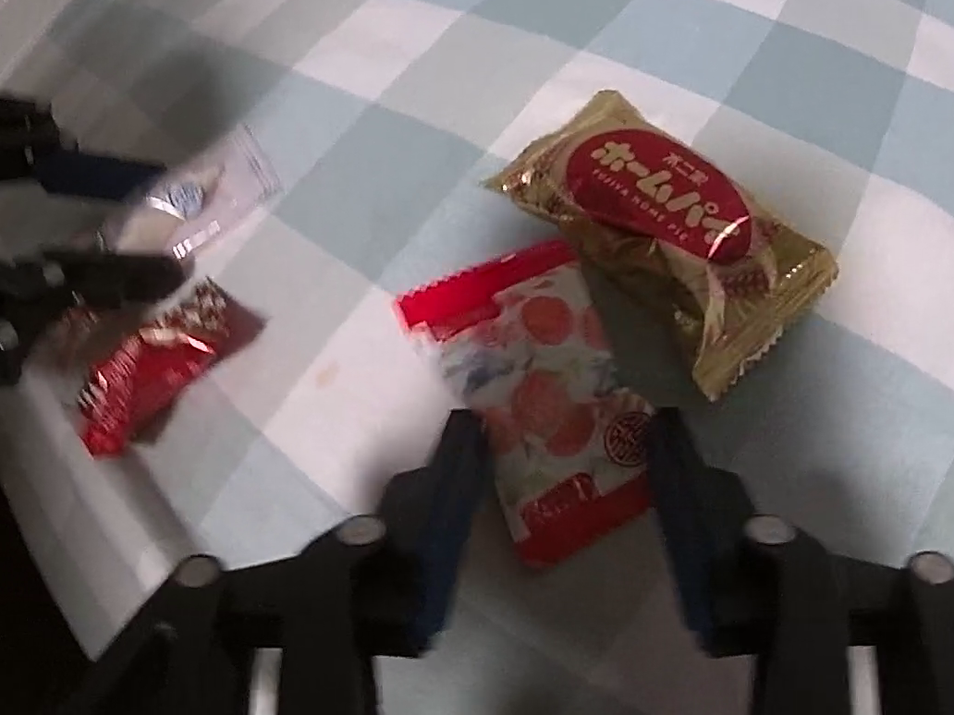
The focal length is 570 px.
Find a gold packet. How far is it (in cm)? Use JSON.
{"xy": [680, 235], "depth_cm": 11.7}
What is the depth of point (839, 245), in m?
0.142
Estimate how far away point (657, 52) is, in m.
0.181
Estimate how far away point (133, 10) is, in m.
0.266
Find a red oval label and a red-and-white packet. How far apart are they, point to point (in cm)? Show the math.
Red oval label: pixel (634, 180), depth ≈ 12.4 cm
Red-and-white packet: pixel (516, 331), depth ≈ 13.0 cm
Gap in the image plane ≈ 4.3 cm
Depth gap = 13.0 − 12.4 = 0.6 cm
Total distance = √(gap in the image plane² + depth gap²) = √(4.3² + 0.6²) = 4.3 cm
